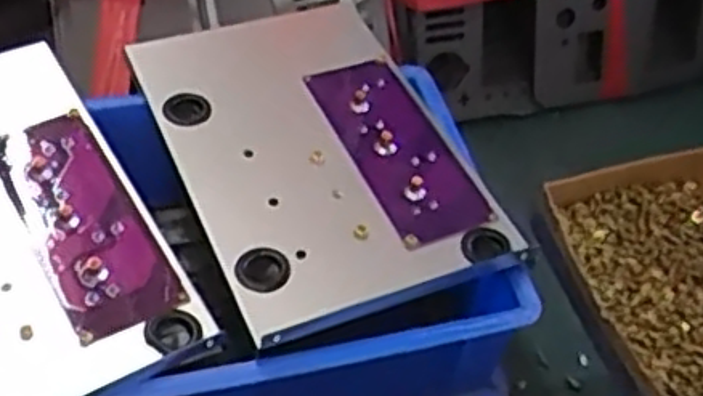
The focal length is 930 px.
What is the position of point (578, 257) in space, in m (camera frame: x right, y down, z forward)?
(0.134, 0.035, 0.549)

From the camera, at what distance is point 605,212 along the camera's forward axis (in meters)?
0.58

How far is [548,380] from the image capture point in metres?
0.53

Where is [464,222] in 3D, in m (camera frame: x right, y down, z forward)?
(0.057, 0.012, 0.472)

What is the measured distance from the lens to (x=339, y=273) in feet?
1.46

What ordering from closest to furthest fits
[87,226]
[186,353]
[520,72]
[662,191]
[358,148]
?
[186,353]
[87,226]
[358,148]
[662,191]
[520,72]

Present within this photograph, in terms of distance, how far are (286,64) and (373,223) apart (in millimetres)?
134

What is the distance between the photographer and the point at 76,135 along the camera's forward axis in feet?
1.64

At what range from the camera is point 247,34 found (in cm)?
57.9

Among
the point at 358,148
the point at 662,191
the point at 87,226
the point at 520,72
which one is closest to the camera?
the point at 87,226

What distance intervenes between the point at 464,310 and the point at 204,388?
0.418 feet

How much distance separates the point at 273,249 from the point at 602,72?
32.3cm

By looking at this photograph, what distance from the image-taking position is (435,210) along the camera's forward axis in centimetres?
47.7

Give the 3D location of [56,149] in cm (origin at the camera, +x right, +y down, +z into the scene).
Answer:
(-15.5, -2.5, 49.0)

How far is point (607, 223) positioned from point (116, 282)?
0.985 ft

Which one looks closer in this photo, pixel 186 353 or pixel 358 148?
pixel 186 353

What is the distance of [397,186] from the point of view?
48.7cm

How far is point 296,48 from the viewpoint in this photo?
565 mm

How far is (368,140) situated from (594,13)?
0.22 m

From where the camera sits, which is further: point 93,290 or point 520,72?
point 520,72

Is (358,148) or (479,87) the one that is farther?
(479,87)

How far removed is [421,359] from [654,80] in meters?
0.33

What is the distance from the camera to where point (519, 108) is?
670mm
